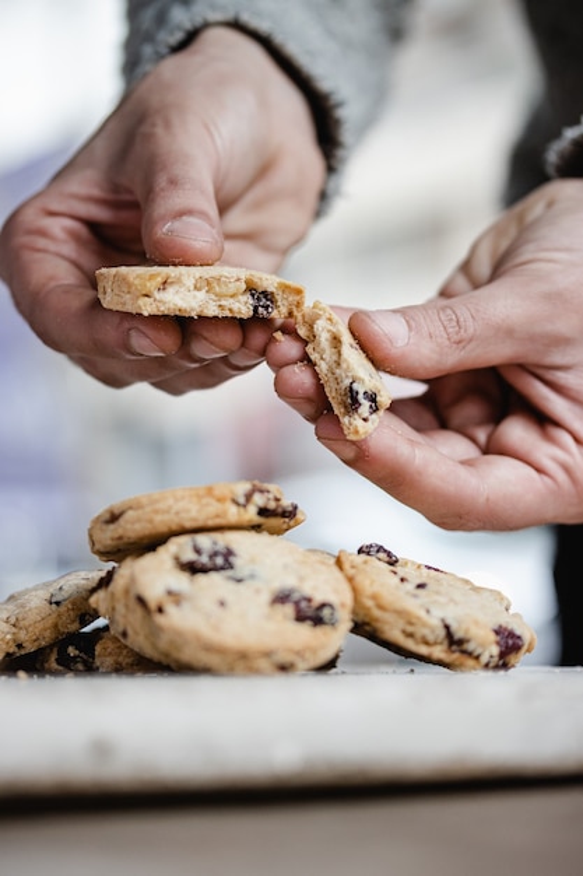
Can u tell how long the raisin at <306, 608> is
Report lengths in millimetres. 18 mm
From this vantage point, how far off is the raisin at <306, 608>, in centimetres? 37.9 cm
